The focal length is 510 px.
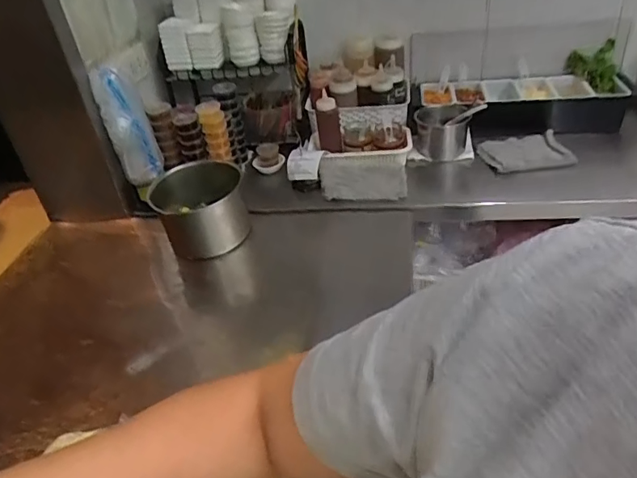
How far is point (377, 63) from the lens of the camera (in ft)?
3.798

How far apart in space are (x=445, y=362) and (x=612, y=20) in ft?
4.204

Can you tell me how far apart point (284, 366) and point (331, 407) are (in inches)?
3.00

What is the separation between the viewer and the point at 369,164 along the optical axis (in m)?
1.113

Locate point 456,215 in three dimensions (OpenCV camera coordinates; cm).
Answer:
(27.4, -4.7, 100.7)

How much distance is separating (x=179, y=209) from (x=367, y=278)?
429mm

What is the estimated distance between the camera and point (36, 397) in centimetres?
75.7

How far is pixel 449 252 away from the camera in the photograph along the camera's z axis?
3.853 feet

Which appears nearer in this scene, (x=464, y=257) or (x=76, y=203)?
(x=76, y=203)

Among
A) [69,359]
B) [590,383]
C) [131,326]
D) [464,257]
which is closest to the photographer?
[590,383]

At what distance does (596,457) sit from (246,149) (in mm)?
1102

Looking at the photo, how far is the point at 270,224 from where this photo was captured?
107.0cm

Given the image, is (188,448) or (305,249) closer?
(188,448)

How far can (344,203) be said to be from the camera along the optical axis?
102.2 centimetres

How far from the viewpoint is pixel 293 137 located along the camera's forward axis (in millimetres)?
1190

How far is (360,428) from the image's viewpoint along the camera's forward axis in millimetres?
289

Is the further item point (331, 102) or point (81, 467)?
point (331, 102)

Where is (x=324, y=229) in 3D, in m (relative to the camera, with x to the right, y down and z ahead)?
(0.013, -0.019, 1.048)

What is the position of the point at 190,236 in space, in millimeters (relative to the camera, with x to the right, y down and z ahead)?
(-234, -4, 924)

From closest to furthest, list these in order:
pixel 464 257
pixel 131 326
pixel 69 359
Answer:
pixel 69 359 → pixel 131 326 → pixel 464 257

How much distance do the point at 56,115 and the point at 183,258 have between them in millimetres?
347

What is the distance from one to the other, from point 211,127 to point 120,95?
0.199 metres

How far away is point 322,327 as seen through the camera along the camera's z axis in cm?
121.4
